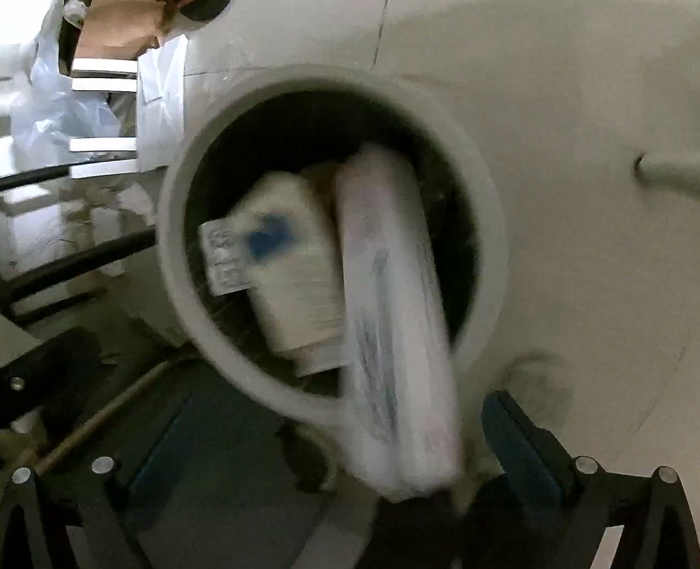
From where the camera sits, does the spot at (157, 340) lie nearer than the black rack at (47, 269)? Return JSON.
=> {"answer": false}
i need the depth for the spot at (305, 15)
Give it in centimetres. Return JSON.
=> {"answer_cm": 34.4}
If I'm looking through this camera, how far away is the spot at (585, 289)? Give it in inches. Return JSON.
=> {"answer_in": 13.0}
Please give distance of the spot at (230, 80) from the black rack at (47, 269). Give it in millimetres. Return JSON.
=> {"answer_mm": 359}
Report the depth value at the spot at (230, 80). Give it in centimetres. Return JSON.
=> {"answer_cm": 40.9}
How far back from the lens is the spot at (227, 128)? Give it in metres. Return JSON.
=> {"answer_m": 0.164}
